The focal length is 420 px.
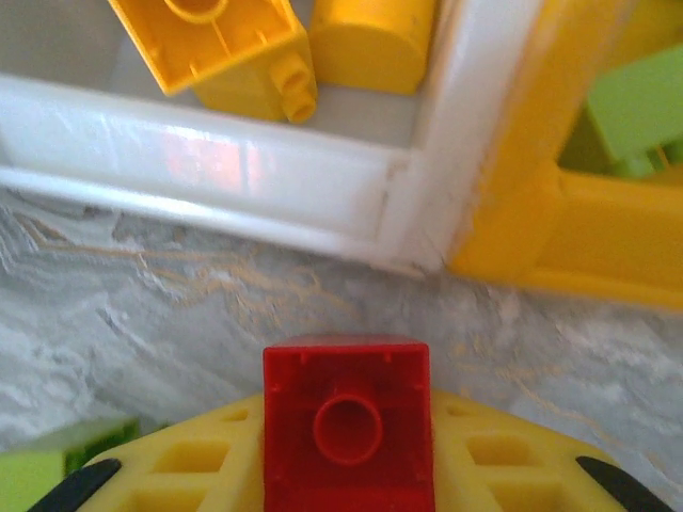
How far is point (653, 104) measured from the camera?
8.9cm

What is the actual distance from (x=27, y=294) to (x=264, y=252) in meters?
0.07

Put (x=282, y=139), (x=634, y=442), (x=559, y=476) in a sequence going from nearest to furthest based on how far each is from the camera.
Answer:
(x=559, y=476) < (x=282, y=139) < (x=634, y=442)

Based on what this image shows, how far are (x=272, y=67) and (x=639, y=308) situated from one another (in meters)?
0.12

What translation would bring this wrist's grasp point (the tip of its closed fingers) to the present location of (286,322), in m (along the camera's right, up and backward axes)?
(-0.018, 0.016, -0.029)

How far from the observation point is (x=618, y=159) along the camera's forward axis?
0.290 ft

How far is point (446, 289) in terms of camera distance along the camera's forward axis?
0.12 meters

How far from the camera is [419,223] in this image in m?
0.08

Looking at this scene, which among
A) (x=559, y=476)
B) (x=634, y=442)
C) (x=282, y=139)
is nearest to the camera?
(x=559, y=476)

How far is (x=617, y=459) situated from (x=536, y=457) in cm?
7.1

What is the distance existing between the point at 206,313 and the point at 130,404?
1.36 inches

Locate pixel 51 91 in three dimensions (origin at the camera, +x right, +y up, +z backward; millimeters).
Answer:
(-61, 34, -86)

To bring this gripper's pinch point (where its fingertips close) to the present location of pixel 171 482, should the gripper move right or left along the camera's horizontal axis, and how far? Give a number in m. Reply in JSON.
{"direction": "left", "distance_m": 0.025}

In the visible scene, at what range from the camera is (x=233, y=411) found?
0.267ft

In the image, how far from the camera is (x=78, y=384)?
4.85 inches

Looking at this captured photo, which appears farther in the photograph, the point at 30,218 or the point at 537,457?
the point at 30,218

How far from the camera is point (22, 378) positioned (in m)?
0.12

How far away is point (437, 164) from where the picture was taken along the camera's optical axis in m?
0.07

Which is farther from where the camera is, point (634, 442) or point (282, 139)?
point (634, 442)

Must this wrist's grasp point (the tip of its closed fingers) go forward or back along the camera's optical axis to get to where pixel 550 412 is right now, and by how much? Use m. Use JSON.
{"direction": "forward", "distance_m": 0.023}

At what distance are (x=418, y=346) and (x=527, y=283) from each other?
31 mm

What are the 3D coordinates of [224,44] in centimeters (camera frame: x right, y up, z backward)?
(-2.5, 4.4, -8.6)

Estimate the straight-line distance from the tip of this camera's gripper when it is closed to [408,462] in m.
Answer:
0.02

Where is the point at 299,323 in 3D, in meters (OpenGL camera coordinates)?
(-0.013, -0.020, -0.123)

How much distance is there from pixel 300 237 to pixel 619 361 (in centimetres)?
9.7

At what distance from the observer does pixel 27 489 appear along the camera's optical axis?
0.09 metres

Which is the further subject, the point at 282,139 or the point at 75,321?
the point at 75,321
